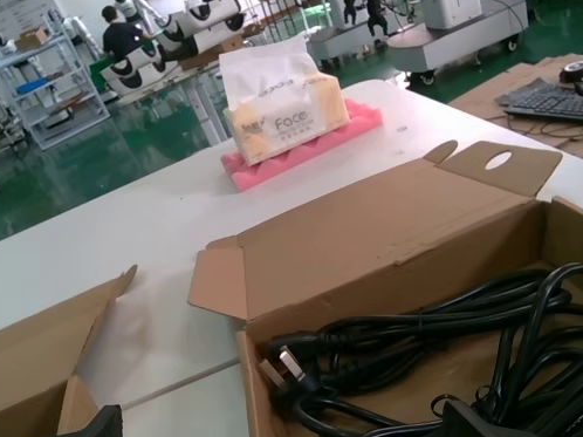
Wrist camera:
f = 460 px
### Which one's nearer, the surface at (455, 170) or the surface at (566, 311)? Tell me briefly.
the surface at (566, 311)

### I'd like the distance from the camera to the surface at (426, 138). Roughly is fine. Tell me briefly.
574mm from the camera.

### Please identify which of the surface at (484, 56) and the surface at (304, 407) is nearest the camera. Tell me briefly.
The surface at (304, 407), I think.

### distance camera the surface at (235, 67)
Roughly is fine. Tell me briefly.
Approximately 617mm.

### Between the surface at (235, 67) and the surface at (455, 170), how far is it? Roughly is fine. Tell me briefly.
~327mm

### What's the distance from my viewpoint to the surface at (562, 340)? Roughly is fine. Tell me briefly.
Around 289mm.

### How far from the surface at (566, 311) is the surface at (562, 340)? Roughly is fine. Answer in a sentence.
It's about 24mm.

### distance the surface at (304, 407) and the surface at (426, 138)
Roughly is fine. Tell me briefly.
Best guess: 390mm.

